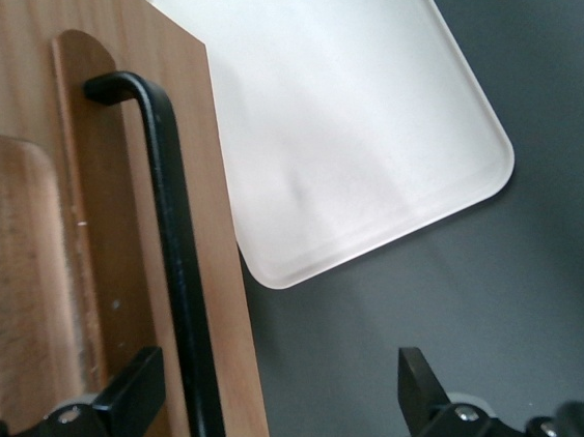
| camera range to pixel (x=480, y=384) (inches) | 13.7 |
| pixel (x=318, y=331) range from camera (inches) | 15.8 |
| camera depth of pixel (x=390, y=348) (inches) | 14.8 |
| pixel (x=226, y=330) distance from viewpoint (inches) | 8.7 |
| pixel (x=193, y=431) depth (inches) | 5.2 |
